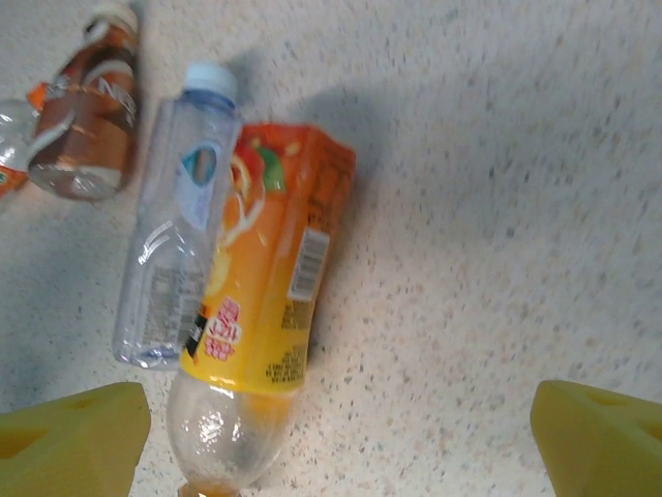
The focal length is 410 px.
Given the brown-labelled bottle at <92, 103>, is the orange-labelled bottle at <271, 281> down or up from it in the picture? -> down
To get the orange-labelled bottle at <271, 281> over to the brown-labelled bottle at <92, 103>, would it have to go right or left in the image? -> left
compared to the orange-labelled bottle at <271, 281>, is the brown-labelled bottle at <92, 103> closer to or farther from the camera? -> farther
